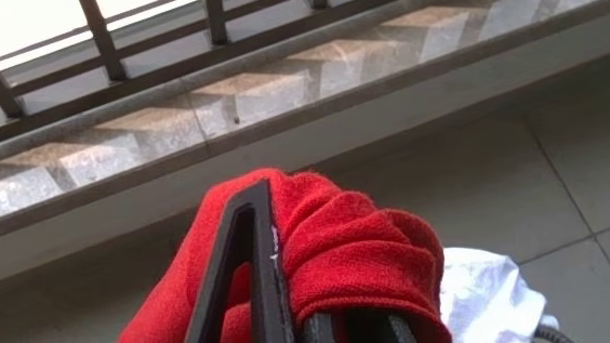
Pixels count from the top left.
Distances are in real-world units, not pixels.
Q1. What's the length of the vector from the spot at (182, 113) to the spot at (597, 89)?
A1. About 72.2 cm, straight-line.

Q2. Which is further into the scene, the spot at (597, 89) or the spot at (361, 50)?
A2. The spot at (597, 89).

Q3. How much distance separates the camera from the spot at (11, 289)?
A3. That's 106.1 cm.

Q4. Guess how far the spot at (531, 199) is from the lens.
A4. The spot at (531, 199) sits about 115.0 cm away.

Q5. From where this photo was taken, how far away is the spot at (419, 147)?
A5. 117.3 cm or so.

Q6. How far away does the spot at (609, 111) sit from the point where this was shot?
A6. About 122.3 cm.

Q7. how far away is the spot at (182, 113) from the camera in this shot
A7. Its depth is about 89.1 cm.

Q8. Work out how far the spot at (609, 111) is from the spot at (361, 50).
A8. Roughly 51.7 cm in a straight line.

